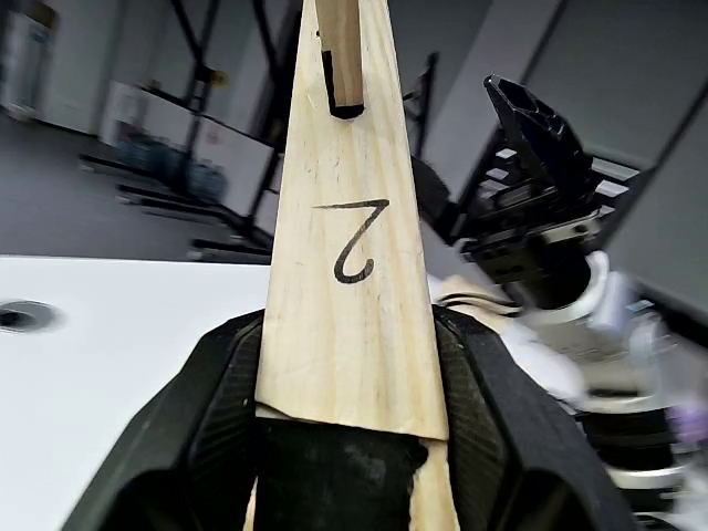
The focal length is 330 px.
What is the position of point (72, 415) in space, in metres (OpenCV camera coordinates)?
(-0.214, 0.096, 0.254)

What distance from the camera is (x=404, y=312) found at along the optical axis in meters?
0.081

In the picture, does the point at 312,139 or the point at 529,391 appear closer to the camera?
the point at 529,391

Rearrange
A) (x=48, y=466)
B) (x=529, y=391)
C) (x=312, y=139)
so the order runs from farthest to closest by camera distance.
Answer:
(x=48, y=466) → (x=312, y=139) → (x=529, y=391)

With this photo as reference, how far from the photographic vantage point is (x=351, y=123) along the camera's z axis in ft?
0.383

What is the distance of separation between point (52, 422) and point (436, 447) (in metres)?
0.302

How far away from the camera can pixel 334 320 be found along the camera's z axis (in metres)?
0.081

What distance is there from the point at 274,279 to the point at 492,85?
17.6cm

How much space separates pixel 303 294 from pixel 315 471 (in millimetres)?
40

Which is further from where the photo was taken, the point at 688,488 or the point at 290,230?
the point at 688,488

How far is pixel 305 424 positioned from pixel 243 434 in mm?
12

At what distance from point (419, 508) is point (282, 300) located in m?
0.055

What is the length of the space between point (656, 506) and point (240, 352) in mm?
375

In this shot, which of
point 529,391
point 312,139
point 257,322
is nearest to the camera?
point 529,391

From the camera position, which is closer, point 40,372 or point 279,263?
point 279,263

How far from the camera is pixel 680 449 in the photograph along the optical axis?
265 millimetres

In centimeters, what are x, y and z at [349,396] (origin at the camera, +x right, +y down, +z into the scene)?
(-0.1, 2.3, 7.1)

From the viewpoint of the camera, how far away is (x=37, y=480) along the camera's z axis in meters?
0.205

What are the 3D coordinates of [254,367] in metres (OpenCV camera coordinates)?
(-0.022, 0.018, 0.075)

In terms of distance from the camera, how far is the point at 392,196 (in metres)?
0.101

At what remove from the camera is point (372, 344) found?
0.077m

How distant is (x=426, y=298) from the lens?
8.5cm

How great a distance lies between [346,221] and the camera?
98mm
